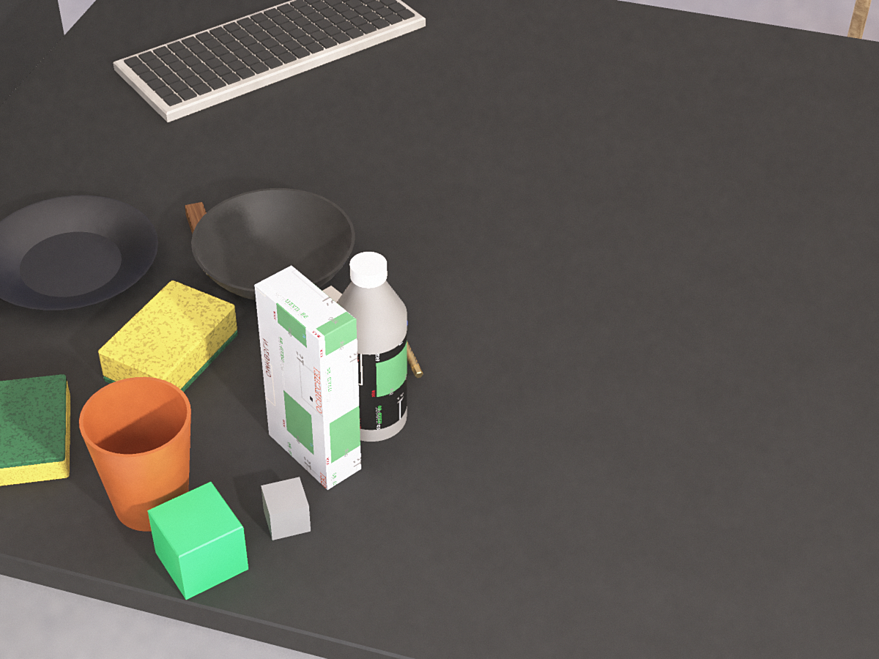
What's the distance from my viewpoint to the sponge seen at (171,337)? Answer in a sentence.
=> The sponge seen at (171,337) is at a depth of 1.30 m.
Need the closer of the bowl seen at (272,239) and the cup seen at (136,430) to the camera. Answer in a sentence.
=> Of the bowl seen at (272,239) and the cup seen at (136,430), the camera is closer to the cup.
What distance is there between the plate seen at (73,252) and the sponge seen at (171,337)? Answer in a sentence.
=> The vector from the plate seen at (73,252) to the sponge seen at (171,337) has a length of 0.20 m.
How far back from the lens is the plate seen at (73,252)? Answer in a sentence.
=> The distance between the camera and the plate seen at (73,252) comes out to 1.43 m.
